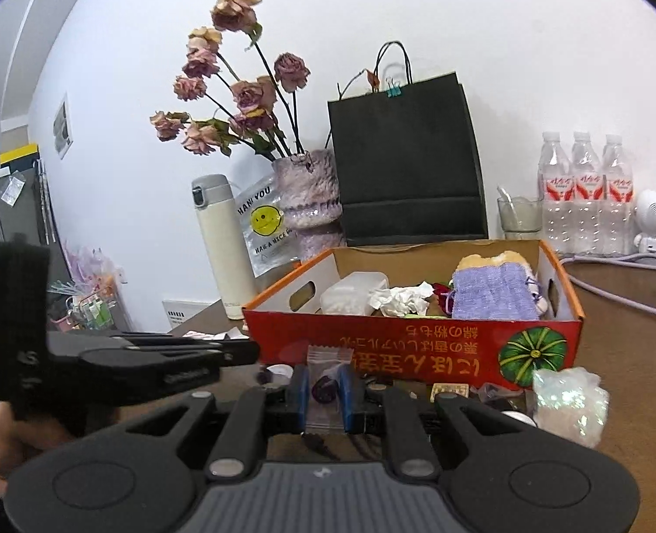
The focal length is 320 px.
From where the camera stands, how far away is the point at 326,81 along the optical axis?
0.62m

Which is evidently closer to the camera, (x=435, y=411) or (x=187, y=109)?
(x=435, y=411)

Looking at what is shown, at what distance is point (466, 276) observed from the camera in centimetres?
34.0

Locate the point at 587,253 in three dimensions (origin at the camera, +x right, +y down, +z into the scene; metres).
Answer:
(0.474, -0.037, 0.453)

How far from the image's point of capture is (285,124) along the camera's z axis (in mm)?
623

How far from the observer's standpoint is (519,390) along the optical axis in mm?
221

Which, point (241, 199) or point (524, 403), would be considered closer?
point (524, 403)

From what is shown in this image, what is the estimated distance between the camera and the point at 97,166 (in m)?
1.24

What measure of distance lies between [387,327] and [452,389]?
0.252 feet

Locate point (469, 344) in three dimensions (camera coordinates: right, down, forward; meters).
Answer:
(0.113, 0.060, 0.236)

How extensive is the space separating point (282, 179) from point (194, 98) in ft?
0.87

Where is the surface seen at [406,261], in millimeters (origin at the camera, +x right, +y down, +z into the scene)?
(117, -8, 476)

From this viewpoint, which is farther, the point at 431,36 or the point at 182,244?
the point at 182,244

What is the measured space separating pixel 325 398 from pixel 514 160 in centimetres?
57.9

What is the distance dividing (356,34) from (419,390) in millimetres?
658

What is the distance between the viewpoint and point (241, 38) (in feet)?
2.18

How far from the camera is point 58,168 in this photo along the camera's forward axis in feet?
5.07

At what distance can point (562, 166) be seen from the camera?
0.43 meters

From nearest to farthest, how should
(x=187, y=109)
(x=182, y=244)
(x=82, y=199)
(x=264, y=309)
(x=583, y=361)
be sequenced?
(x=583, y=361), (x=264, y=309), (x=187, y=109), (x=182, y=244), (x=82, y=199)

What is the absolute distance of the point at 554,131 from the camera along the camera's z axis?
1.455 feet

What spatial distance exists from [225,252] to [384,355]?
307 mm

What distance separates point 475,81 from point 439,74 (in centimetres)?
7.0

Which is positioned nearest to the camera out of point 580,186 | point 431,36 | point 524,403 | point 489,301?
point 524,403
